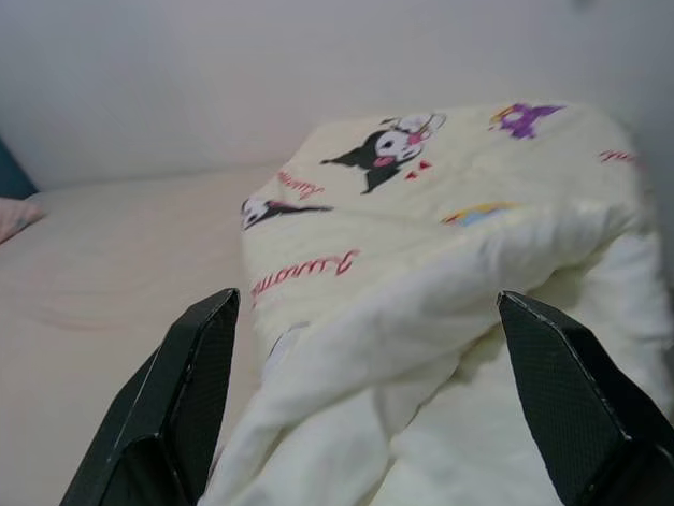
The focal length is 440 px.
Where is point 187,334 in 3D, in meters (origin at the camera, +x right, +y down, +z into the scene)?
(-0.028, 0.015, 0.083)

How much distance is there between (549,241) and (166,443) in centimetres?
33.9

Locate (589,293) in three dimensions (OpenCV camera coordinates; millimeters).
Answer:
(207, 33, 360)

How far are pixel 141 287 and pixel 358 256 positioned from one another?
1.571 ft

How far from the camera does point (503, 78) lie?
33.23 inches

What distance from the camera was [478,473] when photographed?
0.842 feet

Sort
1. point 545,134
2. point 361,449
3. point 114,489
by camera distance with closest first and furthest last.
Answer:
1. point 114,489
2. point 361,449
3. point 545,134

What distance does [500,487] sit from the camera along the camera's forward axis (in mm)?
243

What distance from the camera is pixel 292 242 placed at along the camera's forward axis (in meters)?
0.589

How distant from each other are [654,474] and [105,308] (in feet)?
2.827

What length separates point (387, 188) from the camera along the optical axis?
75.6 cm

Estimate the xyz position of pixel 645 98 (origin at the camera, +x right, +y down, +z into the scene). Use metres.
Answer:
(0.574, -0.288, 0.811)

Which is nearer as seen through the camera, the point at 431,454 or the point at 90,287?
the point at 431,454

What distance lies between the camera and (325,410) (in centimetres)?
28.9

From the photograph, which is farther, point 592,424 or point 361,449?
point 361,449

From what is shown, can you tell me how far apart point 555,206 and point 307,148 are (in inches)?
27.05

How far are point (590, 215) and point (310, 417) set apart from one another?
0.883 feet

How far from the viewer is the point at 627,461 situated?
67 mm

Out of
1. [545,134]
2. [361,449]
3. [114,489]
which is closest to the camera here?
[114,489]

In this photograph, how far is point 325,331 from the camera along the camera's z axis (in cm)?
31.3

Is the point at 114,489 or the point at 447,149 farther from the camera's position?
the point at 447,149

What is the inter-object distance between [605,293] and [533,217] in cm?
8.5

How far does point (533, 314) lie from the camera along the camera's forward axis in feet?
0.317
